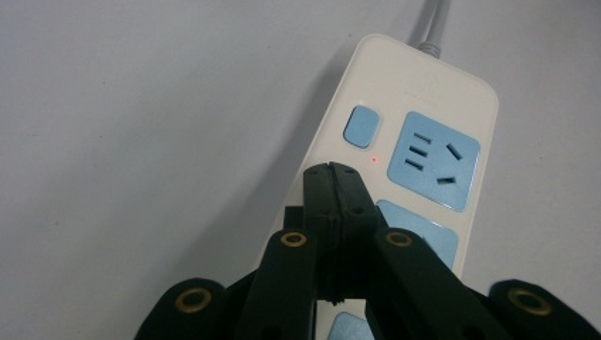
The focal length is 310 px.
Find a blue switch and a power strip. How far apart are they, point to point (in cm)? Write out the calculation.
Blue switch: pixel (359, 131), depth ≈ 12.6 cm
Power strip: pixel (407, 125), depth ≈ 12.9 cm
Gap across the image ≈ 2.1 cm
Depth gap = 12.9 − 12.6 = 0.3 cm
Total distance = √(gap across the image² + depth gap²) = √(2.1² + 0.3²) = 2.1 cm
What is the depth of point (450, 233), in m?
0.117
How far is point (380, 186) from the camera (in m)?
0.120
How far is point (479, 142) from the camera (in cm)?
13.1
